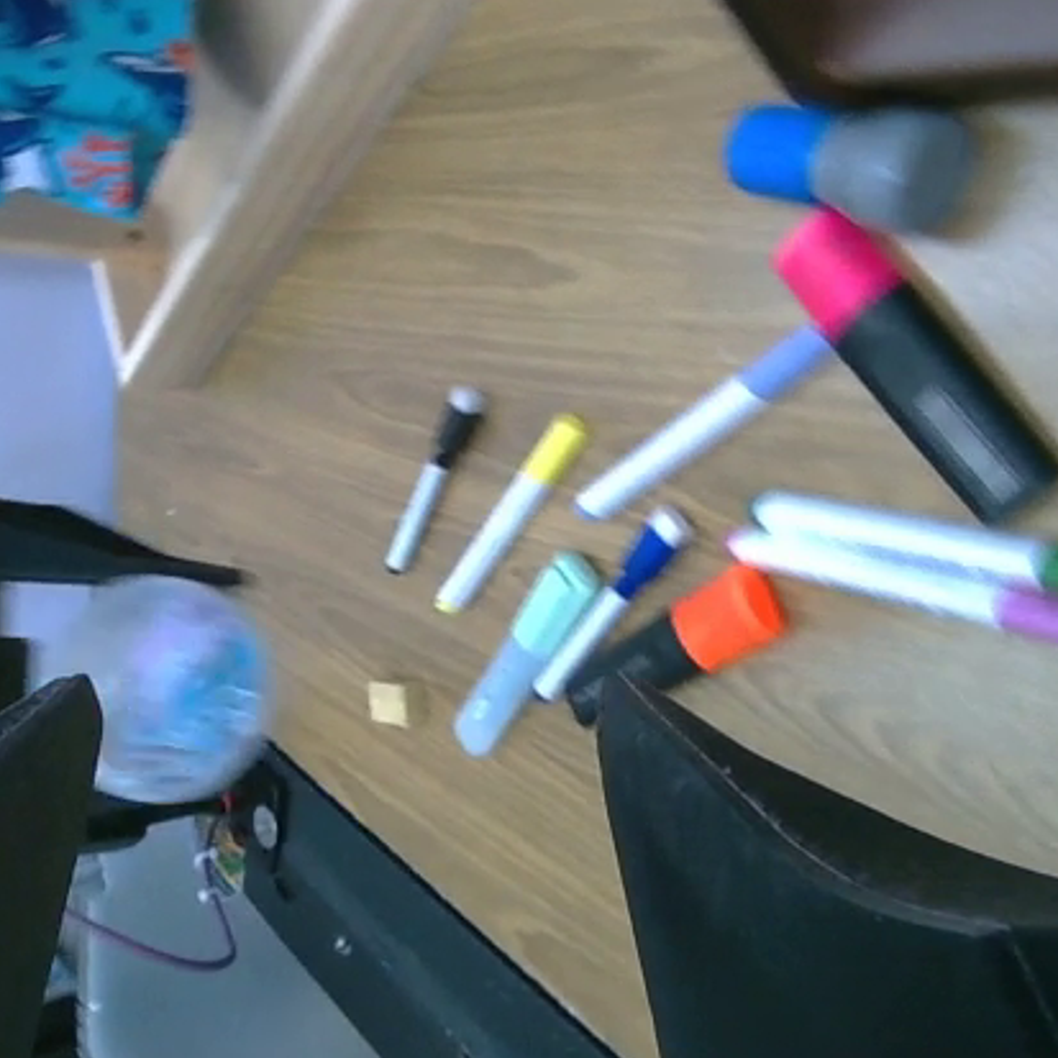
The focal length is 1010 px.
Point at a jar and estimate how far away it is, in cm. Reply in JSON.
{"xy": [170, 690], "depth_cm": 26.2}
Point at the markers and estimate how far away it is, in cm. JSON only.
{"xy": [956, 569], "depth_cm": 28.6}
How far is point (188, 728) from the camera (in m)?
0.26
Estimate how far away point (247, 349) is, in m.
0.66
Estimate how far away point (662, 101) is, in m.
0.36
